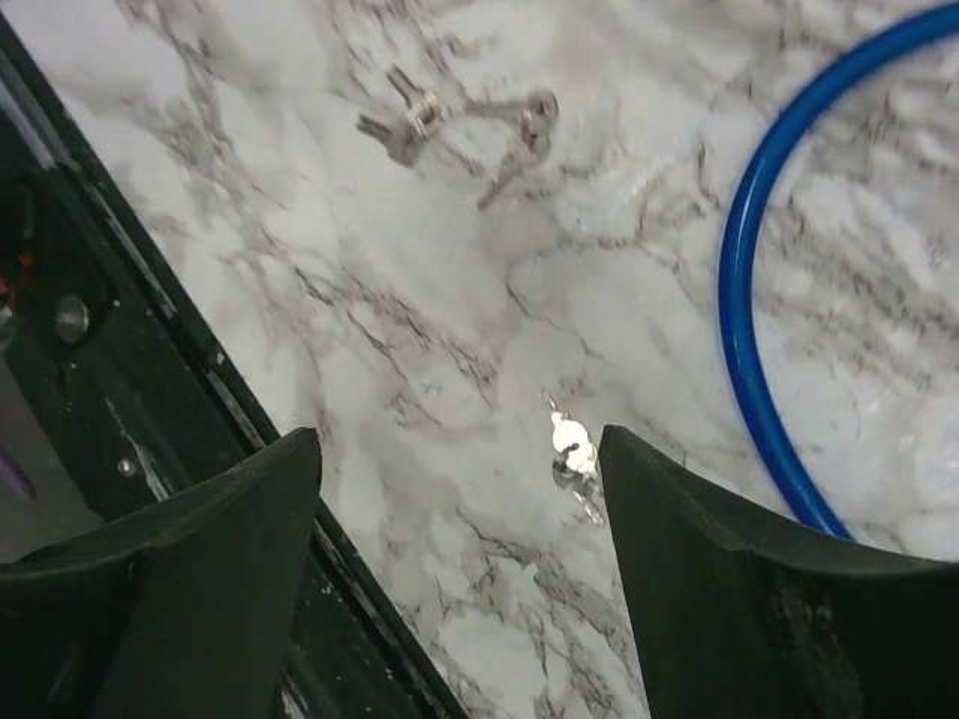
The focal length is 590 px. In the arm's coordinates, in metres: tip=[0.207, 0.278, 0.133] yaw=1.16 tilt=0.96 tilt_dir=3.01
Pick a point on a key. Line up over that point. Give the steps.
Key: pixel (534, 113)
Spot straight below the gripper: (569, 413)
Offset right in the image ≈ -0.012 m
Offset up in the image ≈ 0.133 m
Image right, in the arm's axes = (cos(yaw), sin(yaw)) = (cos(1.16), sin(1.16)) = (0.399, 0.917)
Image up, in the arm's axes = (-sin(yaw), cos(yaw)) = (-0.917, 0.399)
Move = offset right · image right + offset up · image up = -0.012 · (0.399, 0.917) + 0.133 · (-0.917, 0.399) = (-0.127, 0.042) m
New position = tip + move = (0.207, 0.278) + (-0.127, 0.042) = (0.080, 0.320) m
Length of the move = √((-0.127)² + 0.042²) = 0.134 m
Lined up already (within 0.02 m)? 0.134 ≥ 0.02, so no
